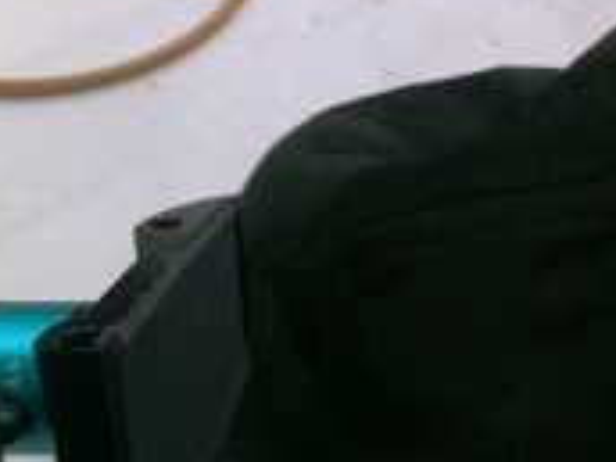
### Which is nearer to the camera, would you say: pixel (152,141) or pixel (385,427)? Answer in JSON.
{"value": "pixel (385,427)"}

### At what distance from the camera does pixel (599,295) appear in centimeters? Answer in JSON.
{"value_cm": 10}

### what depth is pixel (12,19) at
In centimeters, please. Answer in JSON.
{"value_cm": 29}

